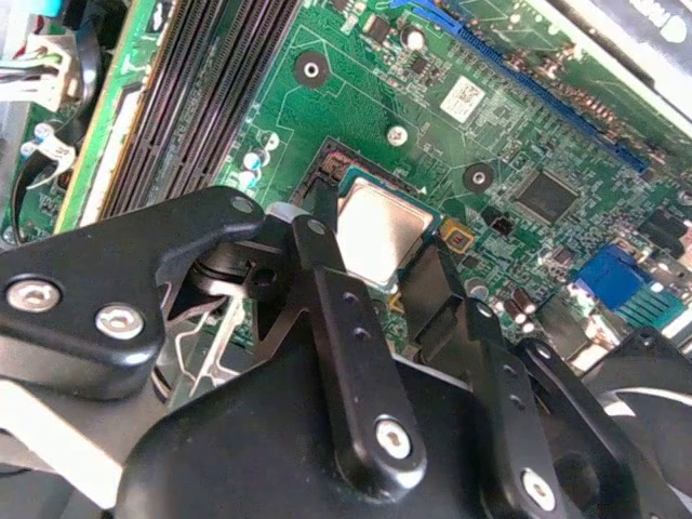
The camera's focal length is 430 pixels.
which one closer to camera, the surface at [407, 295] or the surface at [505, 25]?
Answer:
surface at [505, 25]
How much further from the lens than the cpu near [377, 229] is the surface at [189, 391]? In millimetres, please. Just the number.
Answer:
33
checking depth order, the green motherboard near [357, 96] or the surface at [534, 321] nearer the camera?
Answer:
green motherboard near [357, 96]
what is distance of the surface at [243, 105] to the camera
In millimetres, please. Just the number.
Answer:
150
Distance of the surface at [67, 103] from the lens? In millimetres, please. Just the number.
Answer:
133
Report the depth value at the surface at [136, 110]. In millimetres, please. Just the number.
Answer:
146
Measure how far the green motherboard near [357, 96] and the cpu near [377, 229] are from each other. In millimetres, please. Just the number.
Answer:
49
